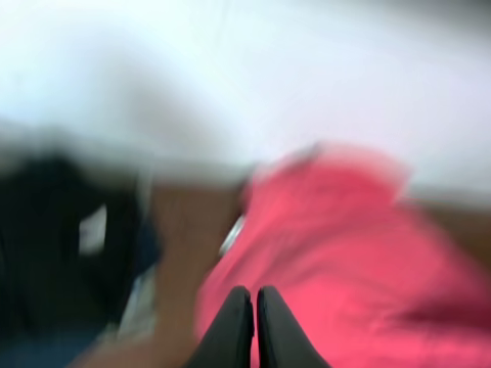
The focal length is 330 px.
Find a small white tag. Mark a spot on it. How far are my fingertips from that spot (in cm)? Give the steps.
Where the fingertips would meet: at (251, 302), depth ≈ 9.5 cm
Small white tag: at (94, 224), depth ≈ 39.3 cm
Forward = object depth − fingertip depth = 39.3 − 9.5 = 29.8 cm
Right of the fingertips ≈ -19.0 cm
Down from the fingertips ≈ 1.3 cm
Total distance = √(forward² + right² + down²) = √(29.8² + (-19.0)² + 1.3²) = 35.4 cm
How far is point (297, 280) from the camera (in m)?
0.479
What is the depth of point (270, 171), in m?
0.599
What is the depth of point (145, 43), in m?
0.352
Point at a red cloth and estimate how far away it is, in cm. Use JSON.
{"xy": [336, 208], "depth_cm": 56.4}
